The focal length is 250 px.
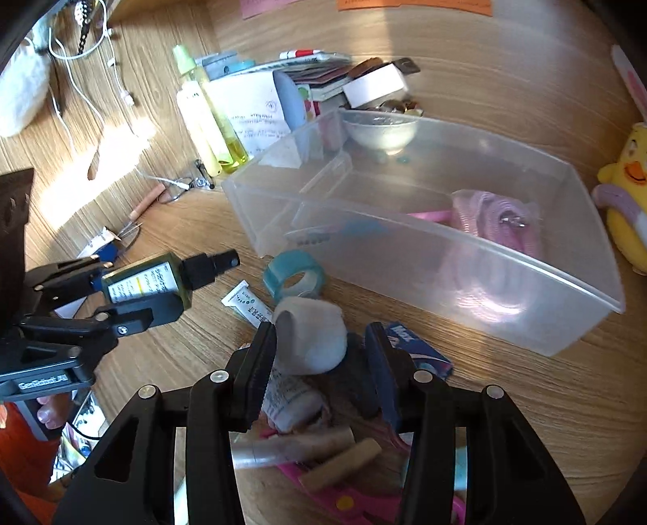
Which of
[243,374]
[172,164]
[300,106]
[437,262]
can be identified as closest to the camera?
[243,374]

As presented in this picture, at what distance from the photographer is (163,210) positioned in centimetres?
32.3

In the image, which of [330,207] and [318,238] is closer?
[330,207]

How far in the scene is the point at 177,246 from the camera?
0.833 feet

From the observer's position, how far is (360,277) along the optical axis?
0.551 ft

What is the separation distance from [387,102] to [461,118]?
111 mm

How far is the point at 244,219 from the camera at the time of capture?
0.18 metres

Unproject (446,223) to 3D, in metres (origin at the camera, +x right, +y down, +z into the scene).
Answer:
(0.107, -0.038, 0.188)

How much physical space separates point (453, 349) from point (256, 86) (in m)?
0.30

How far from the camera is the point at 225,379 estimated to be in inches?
2.83

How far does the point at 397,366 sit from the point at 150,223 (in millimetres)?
375

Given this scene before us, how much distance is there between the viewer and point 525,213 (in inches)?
5.95

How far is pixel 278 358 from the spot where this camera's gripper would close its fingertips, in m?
0.03

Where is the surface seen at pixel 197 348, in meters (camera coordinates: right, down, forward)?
(-0.091, 0.061, 0.167)

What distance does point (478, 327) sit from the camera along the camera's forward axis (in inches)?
5.35

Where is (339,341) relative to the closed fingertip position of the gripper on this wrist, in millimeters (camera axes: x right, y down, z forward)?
(9, -2, -14)

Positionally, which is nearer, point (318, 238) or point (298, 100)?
point (318, 238)

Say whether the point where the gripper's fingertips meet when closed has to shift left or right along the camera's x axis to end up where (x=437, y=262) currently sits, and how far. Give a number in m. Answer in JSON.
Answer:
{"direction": "right", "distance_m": 0.058}

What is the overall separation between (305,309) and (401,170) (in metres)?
0.20

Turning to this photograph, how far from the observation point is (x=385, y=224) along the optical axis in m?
0.11

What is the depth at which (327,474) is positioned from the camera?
8.1 cm

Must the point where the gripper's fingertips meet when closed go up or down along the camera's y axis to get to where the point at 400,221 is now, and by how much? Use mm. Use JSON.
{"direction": "up", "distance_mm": 58}

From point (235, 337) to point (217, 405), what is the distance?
4.46 inches

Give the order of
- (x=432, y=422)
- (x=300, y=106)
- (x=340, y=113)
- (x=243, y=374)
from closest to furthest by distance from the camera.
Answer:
(x=432, y=422)
(x=243, y=374)
(x=340, y=113)
(x=300, y=106)

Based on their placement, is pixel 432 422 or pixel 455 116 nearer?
pixel 432 422

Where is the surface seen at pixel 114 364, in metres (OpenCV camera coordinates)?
(-0.194, 0.091, 0.165)

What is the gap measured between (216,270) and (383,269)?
0.10m
